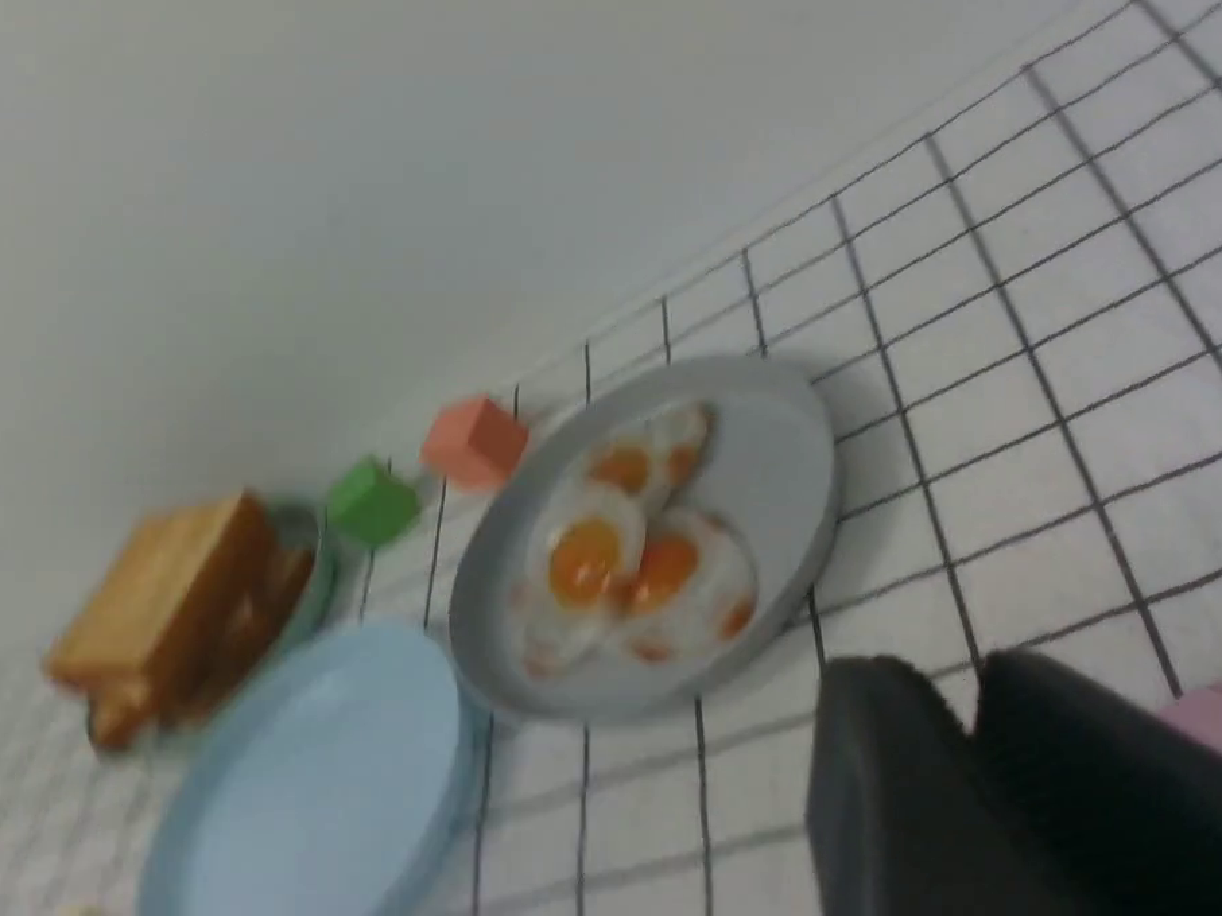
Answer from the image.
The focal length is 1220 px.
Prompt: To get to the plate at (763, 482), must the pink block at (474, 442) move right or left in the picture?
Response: right

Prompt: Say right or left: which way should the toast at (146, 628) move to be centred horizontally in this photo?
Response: right

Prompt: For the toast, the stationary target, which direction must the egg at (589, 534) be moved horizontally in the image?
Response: left

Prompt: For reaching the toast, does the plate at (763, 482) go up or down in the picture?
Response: down

